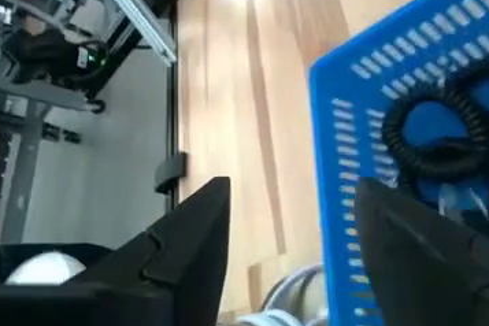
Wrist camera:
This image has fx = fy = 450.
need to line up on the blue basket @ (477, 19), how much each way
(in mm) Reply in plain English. For the TCP to aim directly at the blue basket @ (477, 19), the required in-plane correction is 91 millimeters right and 28 millimeters up.
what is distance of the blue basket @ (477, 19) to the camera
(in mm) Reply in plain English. The scene depth at the blue basket @ (477, 19) is 200 millimeters.
